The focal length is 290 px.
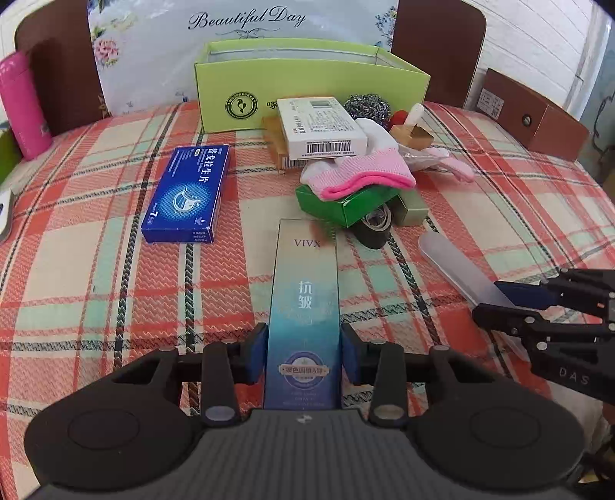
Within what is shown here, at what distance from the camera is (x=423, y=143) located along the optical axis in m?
0.277

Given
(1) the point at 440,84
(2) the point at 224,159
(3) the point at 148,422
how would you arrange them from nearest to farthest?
(3) the point at 148,422
(2) the point at 224,159
(1) the point at 440,84

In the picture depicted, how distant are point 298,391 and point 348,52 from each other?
46.7cm

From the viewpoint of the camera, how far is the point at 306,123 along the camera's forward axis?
0.226 metres

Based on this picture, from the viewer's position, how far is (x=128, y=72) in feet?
0.998

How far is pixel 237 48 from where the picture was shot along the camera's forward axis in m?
0.329

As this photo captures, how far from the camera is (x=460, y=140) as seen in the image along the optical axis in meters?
0.361

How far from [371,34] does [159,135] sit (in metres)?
0.361

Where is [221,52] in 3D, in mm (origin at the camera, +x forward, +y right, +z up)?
(327, -121, 307)

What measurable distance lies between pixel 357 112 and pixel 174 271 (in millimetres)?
230

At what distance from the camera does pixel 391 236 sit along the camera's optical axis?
8.69 inches

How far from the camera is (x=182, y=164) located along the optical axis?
23.0cm

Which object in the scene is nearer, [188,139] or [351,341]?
[351,341]

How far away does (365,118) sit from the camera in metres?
0.257

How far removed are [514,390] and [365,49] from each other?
0.487 metres

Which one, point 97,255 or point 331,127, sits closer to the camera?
point 97,255

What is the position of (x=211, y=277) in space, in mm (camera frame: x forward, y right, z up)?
(186, -62, -11)
